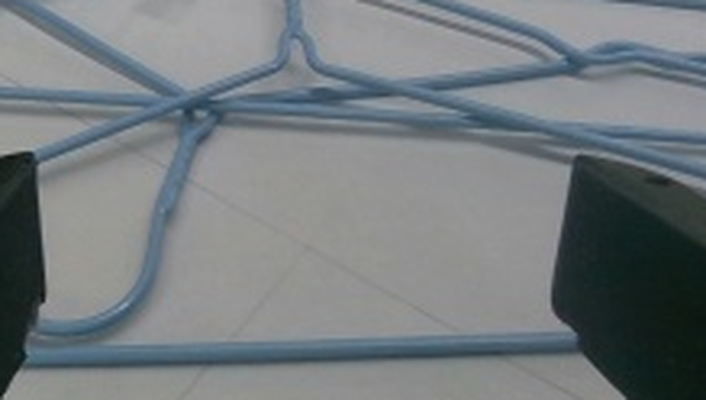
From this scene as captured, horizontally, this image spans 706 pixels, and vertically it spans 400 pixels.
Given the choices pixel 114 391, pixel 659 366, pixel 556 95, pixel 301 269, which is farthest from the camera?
pixel 556 95

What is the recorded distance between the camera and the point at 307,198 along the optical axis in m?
0.220

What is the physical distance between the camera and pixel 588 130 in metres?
0.244

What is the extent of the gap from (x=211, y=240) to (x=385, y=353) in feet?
0.198

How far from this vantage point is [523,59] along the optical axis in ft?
0.881

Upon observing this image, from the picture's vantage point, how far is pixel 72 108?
239 millimetres

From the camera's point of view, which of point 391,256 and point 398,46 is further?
point 398,46

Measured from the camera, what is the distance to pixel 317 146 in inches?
9.22

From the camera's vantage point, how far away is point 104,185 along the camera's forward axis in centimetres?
21.7

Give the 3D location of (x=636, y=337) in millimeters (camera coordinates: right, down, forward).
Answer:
(33, 16, 92)

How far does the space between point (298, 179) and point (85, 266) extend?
0.234ft

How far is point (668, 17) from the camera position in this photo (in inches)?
11.41

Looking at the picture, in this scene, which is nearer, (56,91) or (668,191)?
(668,191)

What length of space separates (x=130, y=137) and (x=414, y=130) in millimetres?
96

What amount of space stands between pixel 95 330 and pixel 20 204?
4.39 inches

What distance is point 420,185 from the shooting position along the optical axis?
0.227m

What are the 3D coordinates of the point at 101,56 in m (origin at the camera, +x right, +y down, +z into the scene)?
(-0.096, -0.055, 0.256)

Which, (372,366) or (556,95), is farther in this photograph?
(556,95)

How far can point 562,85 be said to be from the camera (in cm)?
26.1

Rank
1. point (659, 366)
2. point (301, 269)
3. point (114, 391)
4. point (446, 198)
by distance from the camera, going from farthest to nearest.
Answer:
1. point (446, 198)
2. point (301, 269)
3. point (114, 391)
4. point (659, 366)

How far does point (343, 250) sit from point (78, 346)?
0.079m

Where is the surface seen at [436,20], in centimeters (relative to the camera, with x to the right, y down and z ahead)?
(3.2, -7.0, 28.1)

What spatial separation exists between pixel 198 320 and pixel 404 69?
0.407 feet
